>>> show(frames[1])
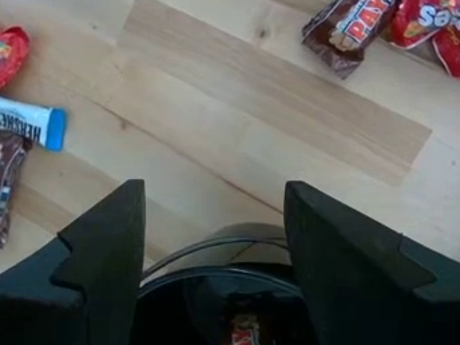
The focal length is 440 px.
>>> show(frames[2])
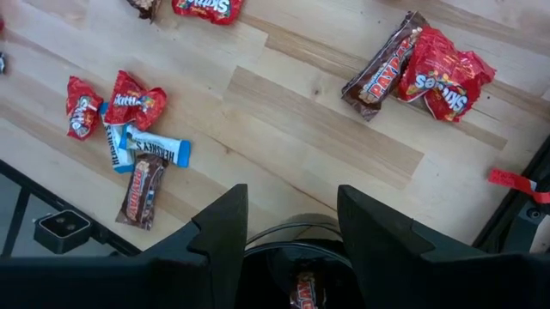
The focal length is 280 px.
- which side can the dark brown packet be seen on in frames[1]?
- Right
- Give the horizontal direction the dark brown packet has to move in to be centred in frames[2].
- Right
